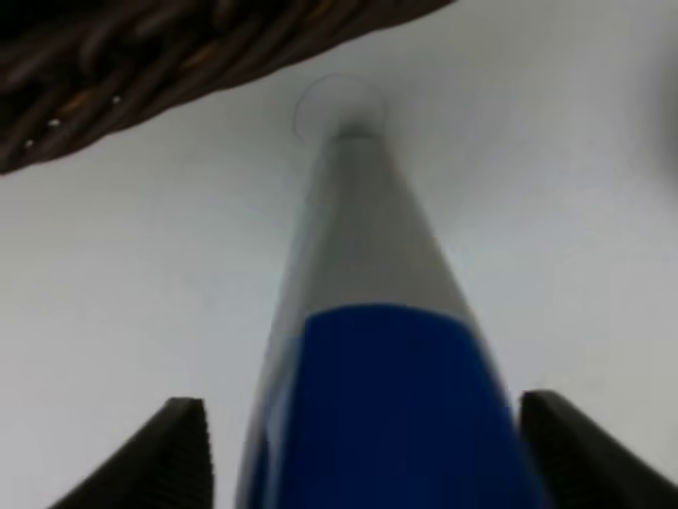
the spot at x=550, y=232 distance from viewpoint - 211 millimetres
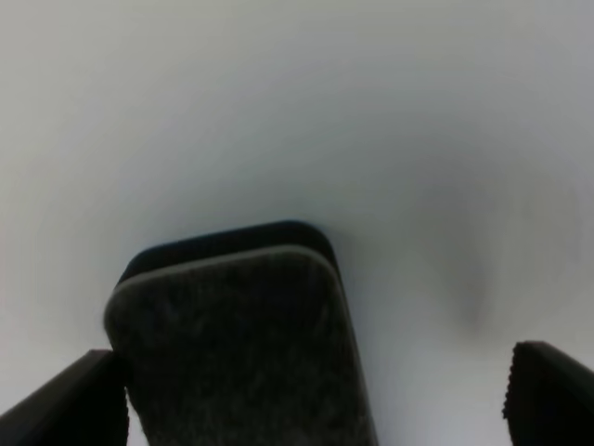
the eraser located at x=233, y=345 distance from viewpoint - 122 millimetres
